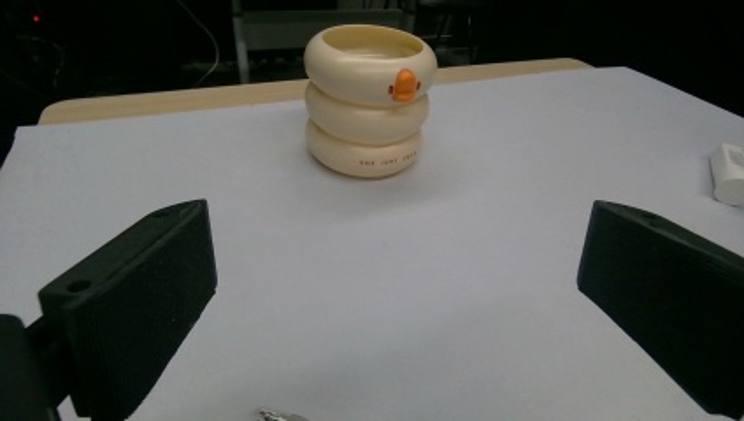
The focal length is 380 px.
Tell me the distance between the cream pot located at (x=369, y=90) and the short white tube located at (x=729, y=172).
345mm.
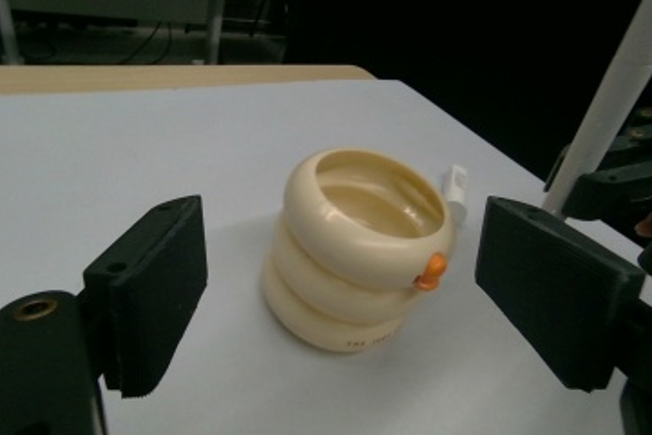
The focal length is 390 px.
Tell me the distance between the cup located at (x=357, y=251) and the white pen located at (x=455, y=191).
245mm.
